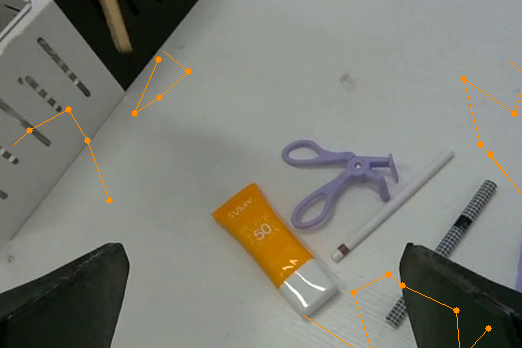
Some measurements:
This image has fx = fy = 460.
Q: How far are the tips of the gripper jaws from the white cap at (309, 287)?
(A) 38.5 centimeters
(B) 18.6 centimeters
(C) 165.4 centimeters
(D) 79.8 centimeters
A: B
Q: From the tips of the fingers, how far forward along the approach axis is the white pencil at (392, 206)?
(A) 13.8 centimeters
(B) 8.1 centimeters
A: A
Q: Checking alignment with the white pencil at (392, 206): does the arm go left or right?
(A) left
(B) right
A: B
